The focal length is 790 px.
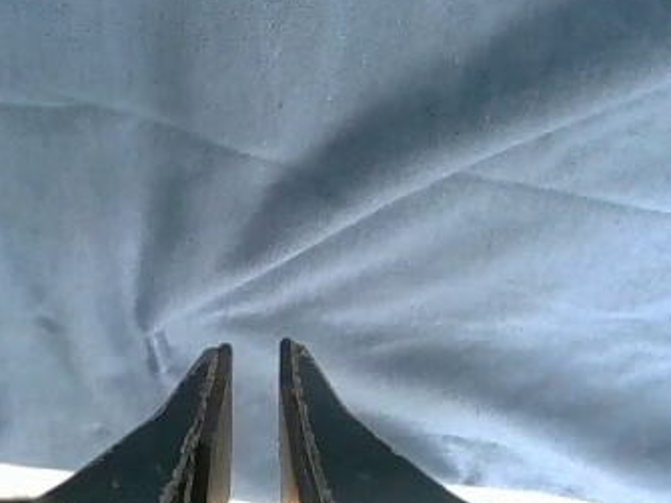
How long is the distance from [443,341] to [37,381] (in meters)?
0.109

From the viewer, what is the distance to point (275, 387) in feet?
0.714

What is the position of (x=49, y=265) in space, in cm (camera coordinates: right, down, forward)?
(-6.6, 0.3, 17.5)

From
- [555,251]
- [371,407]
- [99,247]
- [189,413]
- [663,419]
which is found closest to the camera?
[189,413]

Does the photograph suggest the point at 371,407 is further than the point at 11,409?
Yes

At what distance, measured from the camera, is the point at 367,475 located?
85 millimetres

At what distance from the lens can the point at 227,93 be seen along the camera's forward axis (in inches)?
5.92

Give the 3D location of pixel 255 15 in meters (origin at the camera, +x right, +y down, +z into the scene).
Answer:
(-0.014, -0.042, 0.140)

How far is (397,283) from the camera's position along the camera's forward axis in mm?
195

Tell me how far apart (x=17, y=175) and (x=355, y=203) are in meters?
0.072

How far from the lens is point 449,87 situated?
0.512ft

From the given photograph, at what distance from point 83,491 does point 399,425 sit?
168 millimetres

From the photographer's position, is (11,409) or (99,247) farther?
(11,409)

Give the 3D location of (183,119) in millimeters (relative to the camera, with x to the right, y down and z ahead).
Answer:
(-30, -26, 153)

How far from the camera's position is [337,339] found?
0.207 meters

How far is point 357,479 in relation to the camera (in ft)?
0.274

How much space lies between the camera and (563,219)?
0.186 meters

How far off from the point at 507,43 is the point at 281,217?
59 mm

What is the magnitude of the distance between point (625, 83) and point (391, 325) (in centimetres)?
8.1

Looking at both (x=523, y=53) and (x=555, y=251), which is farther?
(x=555, y=251)

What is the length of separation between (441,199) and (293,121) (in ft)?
0.132

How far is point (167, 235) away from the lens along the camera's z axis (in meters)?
0.174

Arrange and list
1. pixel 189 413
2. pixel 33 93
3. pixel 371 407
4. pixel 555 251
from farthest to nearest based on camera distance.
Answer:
pixel 371 407
pixel 555 251
pixel 33 93
pixel 189 413
